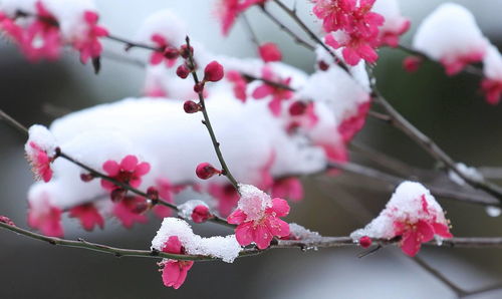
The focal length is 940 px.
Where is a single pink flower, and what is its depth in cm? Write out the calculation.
Location: (261, 224)
Edge pixels: (235, 233), (288, 213)
Apparent span = sqrt((288 - 235)^2 + (233 - 213)^2) = 57 px
Actual span ≈ 2.2 cm
Distance = focal length * actual span / apparent span = 940 * 2.2 / 57 = 36.3 cm
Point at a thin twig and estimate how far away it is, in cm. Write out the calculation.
Location: (208, 122)
Edge pixels: (186, 38), (236, 189)
Apparent span = sqrt((236 - 186)^2 + (189 - 38)^2) = 159 px
Actual span ≈ 6.2 cm
Distance = focal length * actual span / apparent span = 940 * 6.2 / 159 = 36.7 cm
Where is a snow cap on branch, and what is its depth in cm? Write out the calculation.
Location: (409, 219)
Edge pixels: (350, 234), (442, 211)
Apparent span = sqrt((442 - 350)^2 + (234 - 211)^2) = 95 px
Actual span ≈ 4.1 cm
Distance = focal length * actual span / apparent span = 940 * 4.1 / 95 = 40.6 cm
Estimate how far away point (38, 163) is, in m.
0.441
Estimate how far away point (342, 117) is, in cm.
53.0
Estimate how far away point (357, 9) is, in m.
0.419
